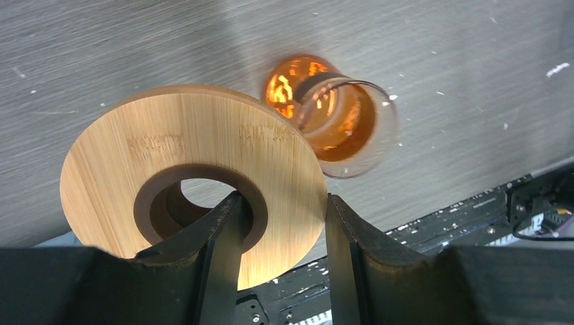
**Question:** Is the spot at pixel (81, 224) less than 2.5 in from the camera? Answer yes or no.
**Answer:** no

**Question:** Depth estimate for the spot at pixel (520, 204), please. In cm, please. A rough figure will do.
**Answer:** 45 cm, roughly.

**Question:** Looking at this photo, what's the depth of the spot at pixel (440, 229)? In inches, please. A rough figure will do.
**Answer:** The spot at pixel (440, 229) sits about 18 in away.

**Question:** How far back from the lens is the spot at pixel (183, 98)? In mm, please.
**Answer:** Close to 106 mm.

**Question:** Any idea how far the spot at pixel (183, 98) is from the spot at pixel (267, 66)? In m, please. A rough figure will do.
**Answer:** I'd say 0.21 m.

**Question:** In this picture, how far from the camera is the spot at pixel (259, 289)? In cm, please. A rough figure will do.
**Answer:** Maybe 42 cm.

